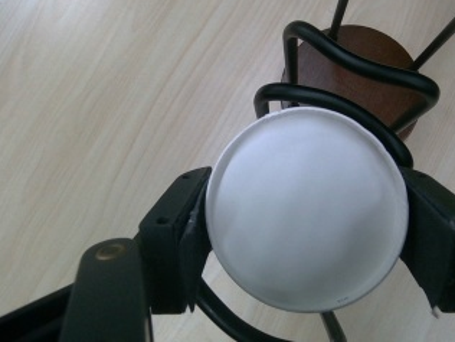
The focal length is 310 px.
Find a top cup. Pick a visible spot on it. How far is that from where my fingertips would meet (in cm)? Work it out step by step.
Where the fingertips would meet: pixel (297, 189), depth ≈ 11.4 cm
Top cup: pixel (305, 208), depth ≈ 8.0 cm
Ahead = object depth - fingertip depth = 8.0 - 11.4 = -3.4 cm
Right of the fingertips ≈ -0.1 cm
Down from the fingertips ≈ 0.3 cm
Straight-line distance = √(ahead² + right² + down²) = √((-3.4)² + (-0.1)² + 0.3²) = 3.4 cm
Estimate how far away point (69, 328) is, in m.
0.048
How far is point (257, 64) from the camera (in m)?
0.253
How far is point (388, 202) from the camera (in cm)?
8.0
